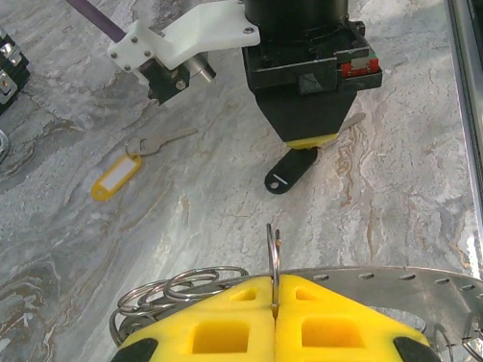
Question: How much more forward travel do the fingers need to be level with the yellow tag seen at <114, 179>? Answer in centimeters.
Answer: 19.6 centimeters.

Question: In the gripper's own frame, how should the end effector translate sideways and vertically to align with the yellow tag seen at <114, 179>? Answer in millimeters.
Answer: 127 millimeters to the left; 74 millimeters down.

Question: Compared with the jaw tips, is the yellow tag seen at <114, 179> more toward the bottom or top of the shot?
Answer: Top.

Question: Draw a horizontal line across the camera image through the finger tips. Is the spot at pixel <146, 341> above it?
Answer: No.

